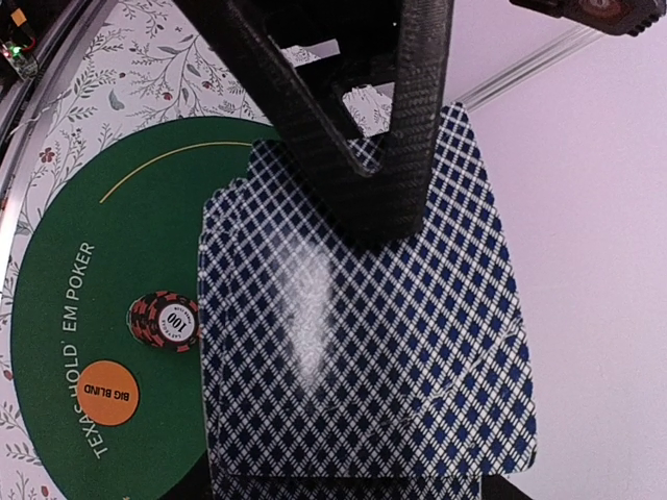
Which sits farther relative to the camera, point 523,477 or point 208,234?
point 523,477

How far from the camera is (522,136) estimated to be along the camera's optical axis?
0.619 meters

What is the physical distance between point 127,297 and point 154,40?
0.992 ft

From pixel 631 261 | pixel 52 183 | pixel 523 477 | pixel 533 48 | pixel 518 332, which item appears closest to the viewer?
pixel 518 332

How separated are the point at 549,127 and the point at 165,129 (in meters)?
0.650

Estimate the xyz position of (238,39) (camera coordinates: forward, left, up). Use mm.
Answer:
(63, 20, 43)

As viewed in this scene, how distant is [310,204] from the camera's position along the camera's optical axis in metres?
0.079

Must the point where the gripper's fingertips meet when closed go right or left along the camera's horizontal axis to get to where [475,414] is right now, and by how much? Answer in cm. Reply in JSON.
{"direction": "right", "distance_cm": 2.4}

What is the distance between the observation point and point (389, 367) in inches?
2.59

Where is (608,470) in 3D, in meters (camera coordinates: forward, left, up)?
(0.373, -0.439, -0.357)

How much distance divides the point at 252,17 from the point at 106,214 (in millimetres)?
254

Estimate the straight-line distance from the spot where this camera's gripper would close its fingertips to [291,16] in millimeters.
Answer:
128

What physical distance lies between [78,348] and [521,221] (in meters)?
0.678

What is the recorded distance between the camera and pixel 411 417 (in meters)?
0.061

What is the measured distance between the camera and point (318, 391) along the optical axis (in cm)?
6.5

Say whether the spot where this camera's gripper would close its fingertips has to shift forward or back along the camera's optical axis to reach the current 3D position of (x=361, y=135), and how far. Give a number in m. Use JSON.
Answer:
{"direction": "forward", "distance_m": 0.041}

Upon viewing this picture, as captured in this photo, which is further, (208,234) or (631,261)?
(631,261)

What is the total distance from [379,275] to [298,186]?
0.027 m

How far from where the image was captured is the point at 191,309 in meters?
0.232

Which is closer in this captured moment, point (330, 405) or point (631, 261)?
point (330, 405)

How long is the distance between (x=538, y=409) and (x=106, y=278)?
647 mm

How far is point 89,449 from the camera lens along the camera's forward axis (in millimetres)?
184

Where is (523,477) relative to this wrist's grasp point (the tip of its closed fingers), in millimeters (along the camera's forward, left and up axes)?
(390, -337, -360)

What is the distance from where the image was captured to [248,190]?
7.8cm

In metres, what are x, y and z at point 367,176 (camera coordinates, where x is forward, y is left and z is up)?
(0.070, -0.006, 0.014)

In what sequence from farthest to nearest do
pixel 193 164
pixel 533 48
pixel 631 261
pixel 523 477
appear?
pixel 533 48 → pixel 523 477 → pixel 631 261 → pixel 193 164

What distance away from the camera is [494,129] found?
67.5 centimetres
